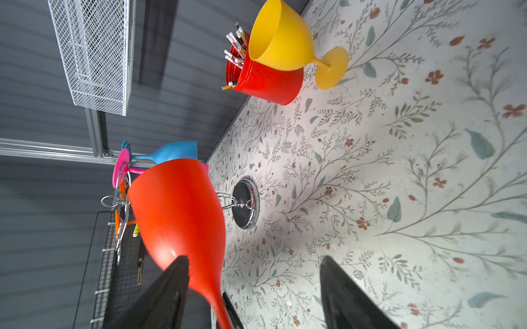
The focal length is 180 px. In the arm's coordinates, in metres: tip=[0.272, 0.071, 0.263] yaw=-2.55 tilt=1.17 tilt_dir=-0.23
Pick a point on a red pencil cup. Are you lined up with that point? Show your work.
Red pencil cup: at (264, 82)
Going straight down, the gripper lands at: (427, 235)
Gap right in the picture ≈ -0.187 m
Gap up in the picture ≈ 0.280 m
Picture right, in the arm's axes = (cos(yaw), sin(yaw)) = (cos(-2.55), sin(-2.55)) = (-0.830, -0.558)
Picture up, in the arm's axes = (-sin(yaw), cos(yaw)) = (0.558, -0.830)
Move = gap right × picture right + gap up × picture up = -0.187 × (-0.830, -0.558) + 0.280 × (0.558, -0.830) = (0.311, -0.128) m
Goal = tip + move = (0.272, 0.071) + (0.311, -0.128) = (0.583, -0.057) m
Distance to move = √(0.311² + (-0.128)²) = 0.336 m
Lined up (within 0.02 m)? 0.336 ≥ 0.02, so no
